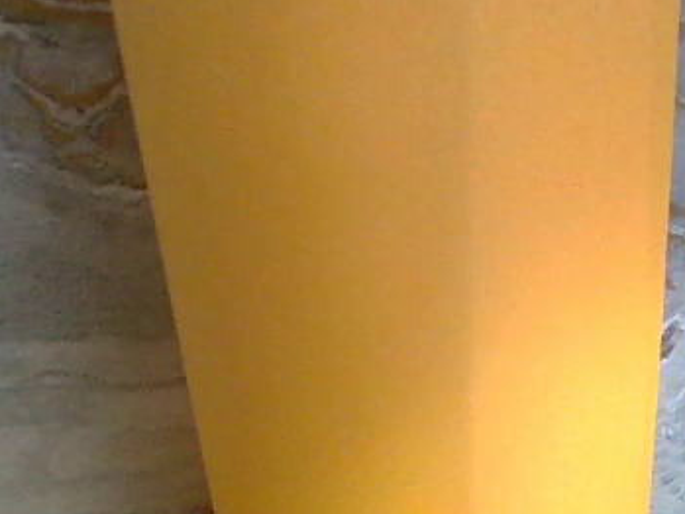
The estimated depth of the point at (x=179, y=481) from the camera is 8 centimeters.
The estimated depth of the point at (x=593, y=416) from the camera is 12 centimeters.
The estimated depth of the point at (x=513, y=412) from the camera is 10 centimeters.
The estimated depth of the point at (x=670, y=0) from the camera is 11 centimeters.
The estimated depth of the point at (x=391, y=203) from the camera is 7 centimeters.
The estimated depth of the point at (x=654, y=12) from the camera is 11 centimeters.
